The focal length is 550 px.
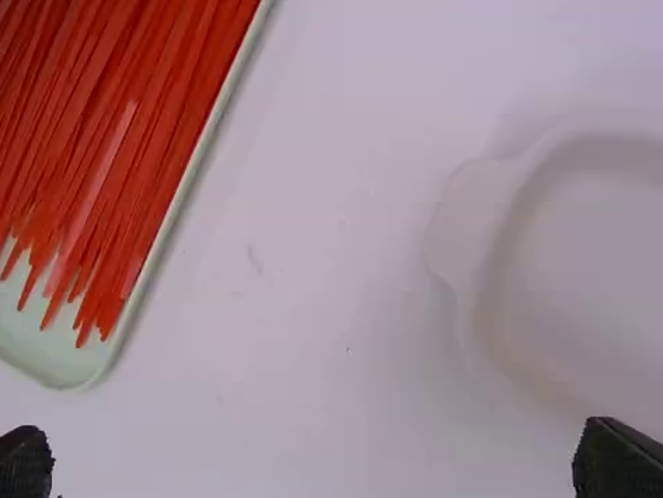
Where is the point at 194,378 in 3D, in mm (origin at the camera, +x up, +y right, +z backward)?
(-74, -79, -312)

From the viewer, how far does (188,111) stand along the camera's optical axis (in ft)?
1.034

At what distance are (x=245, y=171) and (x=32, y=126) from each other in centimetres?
14.2

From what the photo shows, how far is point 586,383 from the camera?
0.899 ft

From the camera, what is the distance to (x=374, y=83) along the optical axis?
0.306m

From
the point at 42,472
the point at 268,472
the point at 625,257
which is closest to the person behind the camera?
the point at 42,472

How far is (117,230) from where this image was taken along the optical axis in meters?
0.319

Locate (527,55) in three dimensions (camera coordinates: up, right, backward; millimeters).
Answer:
(102, 103, -293)

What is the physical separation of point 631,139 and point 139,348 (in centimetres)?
27.8

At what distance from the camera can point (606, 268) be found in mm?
276

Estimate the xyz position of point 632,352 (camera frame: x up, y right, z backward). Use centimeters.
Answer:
(-5.1, 14.7, -27.1)

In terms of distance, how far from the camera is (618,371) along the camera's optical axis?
0.272m

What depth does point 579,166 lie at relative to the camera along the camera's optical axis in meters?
0.275

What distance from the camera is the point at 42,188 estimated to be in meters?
0.331

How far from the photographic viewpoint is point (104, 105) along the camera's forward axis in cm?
32.6

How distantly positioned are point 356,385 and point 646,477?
0.224 metres

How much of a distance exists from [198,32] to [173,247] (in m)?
0.126

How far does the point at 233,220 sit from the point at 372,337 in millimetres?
102

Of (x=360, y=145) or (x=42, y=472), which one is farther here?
(x=360, y=145)

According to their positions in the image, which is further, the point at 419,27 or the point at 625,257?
the point at 419,27

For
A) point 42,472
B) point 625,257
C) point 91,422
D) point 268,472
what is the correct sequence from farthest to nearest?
point 91,422, point 268,472, point 625,257, point 42,472

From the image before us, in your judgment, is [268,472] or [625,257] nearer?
[625,257]

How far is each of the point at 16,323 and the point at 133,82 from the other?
16.6cm
